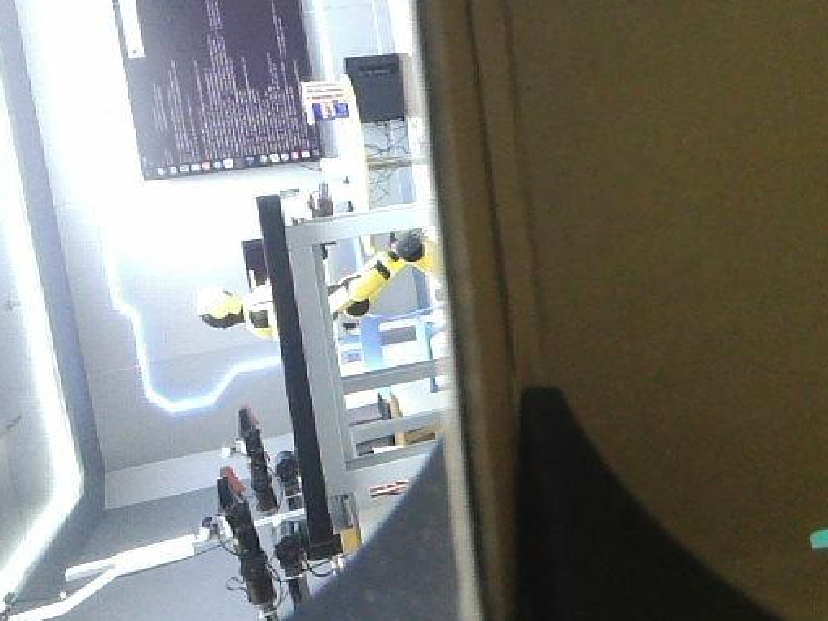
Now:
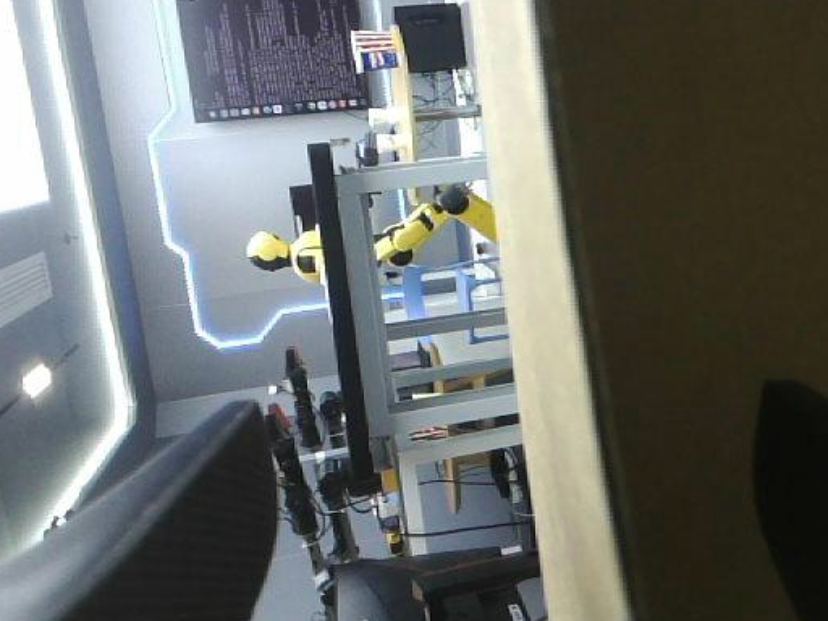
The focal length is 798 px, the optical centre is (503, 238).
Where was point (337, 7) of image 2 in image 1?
[287, 60]
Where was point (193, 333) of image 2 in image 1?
[142, 398]
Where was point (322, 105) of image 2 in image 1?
[274, 158]
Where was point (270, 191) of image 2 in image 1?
[222, 247]
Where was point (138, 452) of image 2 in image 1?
[86, 526]
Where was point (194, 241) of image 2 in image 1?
[143, 302]
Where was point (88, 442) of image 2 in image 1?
[32, 517]
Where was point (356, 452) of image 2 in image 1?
[313, 512]
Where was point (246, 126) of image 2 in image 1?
[196, 182]
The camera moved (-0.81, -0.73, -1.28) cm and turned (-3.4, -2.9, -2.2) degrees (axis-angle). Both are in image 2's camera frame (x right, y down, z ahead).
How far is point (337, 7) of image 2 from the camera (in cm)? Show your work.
Same point in image 1: (287, 60)
Lens distortion: small
Corrected for the turn = (287, 60) rotated by (3.4, 2.9, 2.2) degrees = (335, 5)
Disparity in x = 335 - 337 = -2 px, too small to triangulate
Depth by eye ≈ 437.6 cm
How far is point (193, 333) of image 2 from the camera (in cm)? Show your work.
Same point in image 1: (142, 398)
Lens distortion: small
Corrected for the turn = (142, 398) rotated by (3.4, 2.9, 2.2) degrees = (188, 334)
Disparity in x = 188 - 193 = -5 px, too small to triangulate
Depth by eye ≈ 459.7 cm
